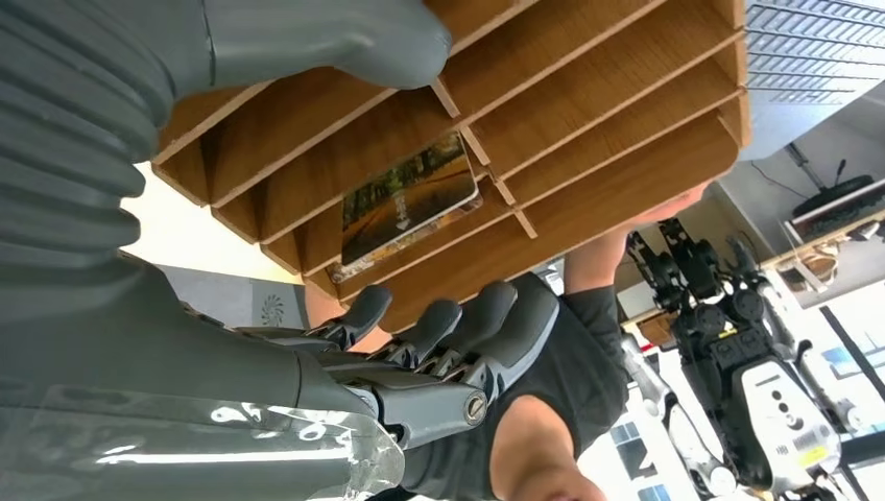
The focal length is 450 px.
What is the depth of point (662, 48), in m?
0.16
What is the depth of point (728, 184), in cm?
251.2
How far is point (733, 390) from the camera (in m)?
1.58
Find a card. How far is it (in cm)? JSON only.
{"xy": [406, 195], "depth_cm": 15.7}
